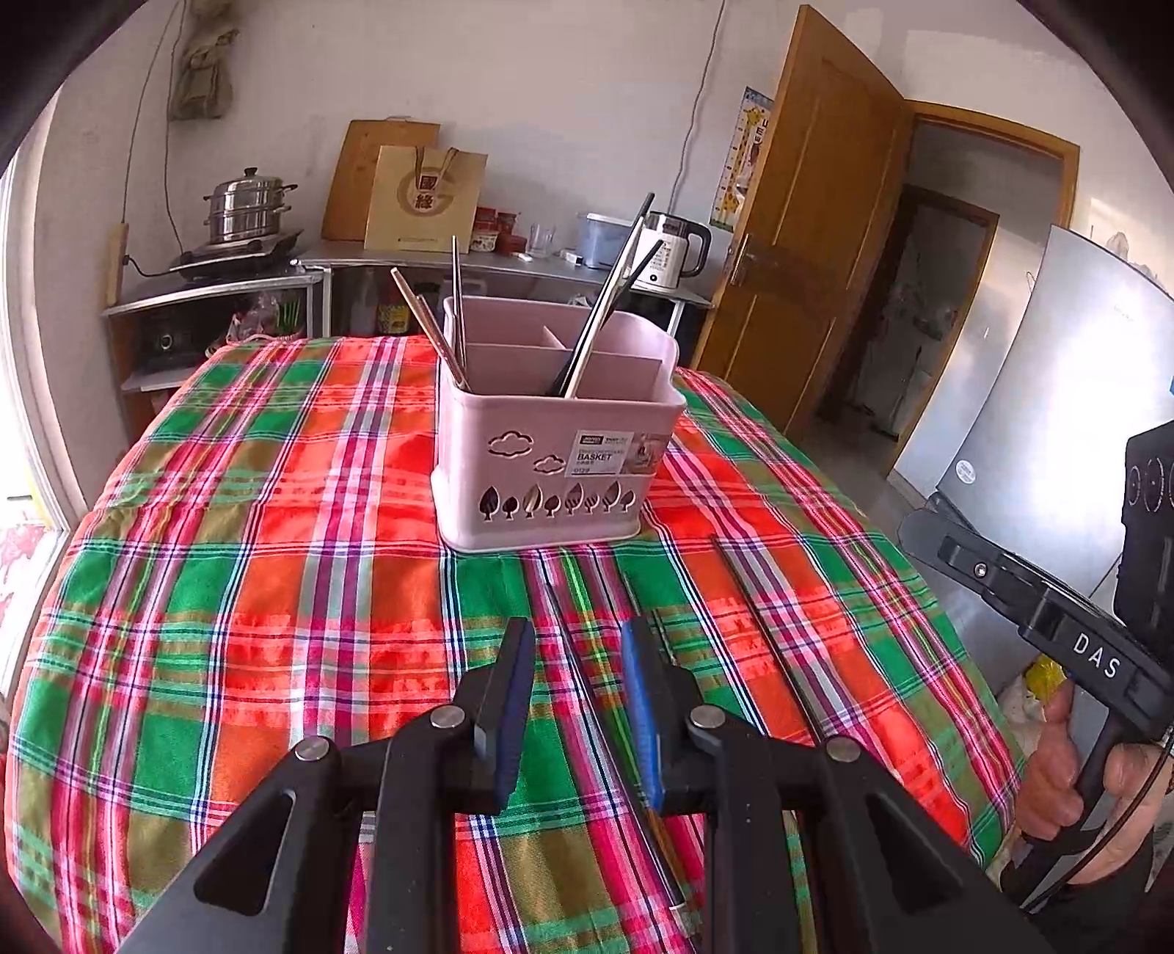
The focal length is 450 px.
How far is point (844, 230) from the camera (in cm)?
123.3
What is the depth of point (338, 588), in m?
0.233
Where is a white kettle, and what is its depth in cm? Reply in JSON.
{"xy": [666, 269], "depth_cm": 114.7}
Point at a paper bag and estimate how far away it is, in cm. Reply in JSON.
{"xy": [425, 194], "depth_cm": 96.6}
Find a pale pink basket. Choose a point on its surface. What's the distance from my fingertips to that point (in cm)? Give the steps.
Where the fingertips would meet: pixel (580, 631), depth ≈ 13.1 cm
Pale pink basket: pixel (507, 481), depth ≈ 26.8 cm
Forward = object depth − fingertip depth = 26.8 − 13.1 = 13.7 cm
Right of the fingertips ≈ -4.4 cm
Down from the fingertips ≈ -5.4 cm
Straight-line distance = √(forward² + right² + down²) = √(13.7² + (-4.4)² + (-5.4)²) = 15.4 cm
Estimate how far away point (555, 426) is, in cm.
25.2
